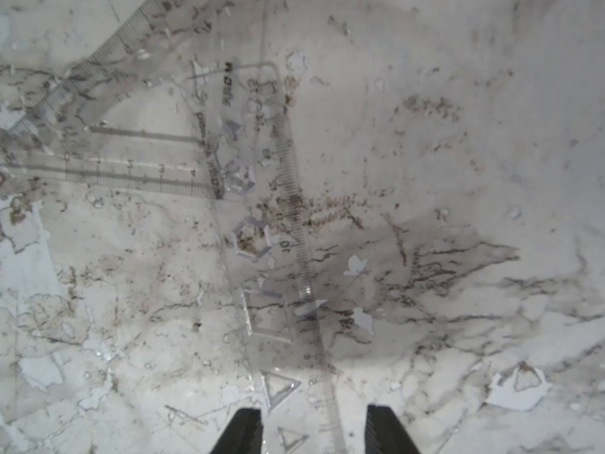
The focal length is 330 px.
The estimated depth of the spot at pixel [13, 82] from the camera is 10.8 cm.
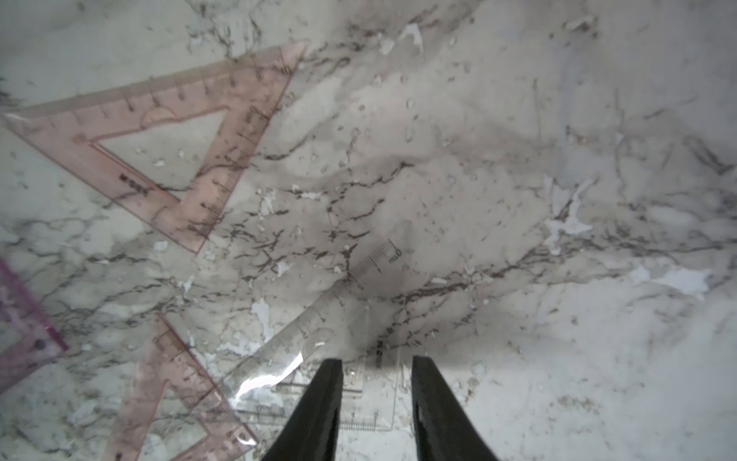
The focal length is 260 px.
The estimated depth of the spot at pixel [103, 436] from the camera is 11.5 cm.
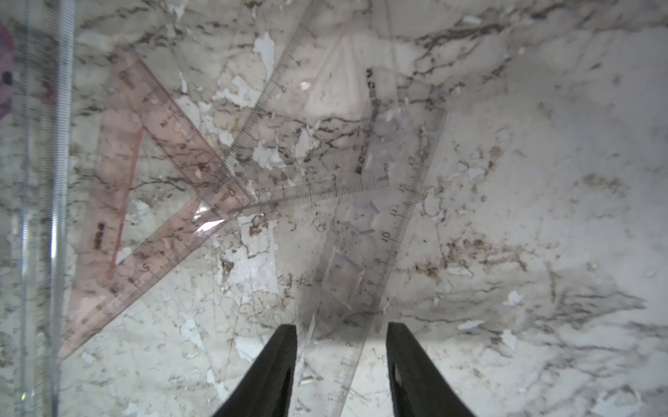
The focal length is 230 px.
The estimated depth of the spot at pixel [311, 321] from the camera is 10.6 cm.
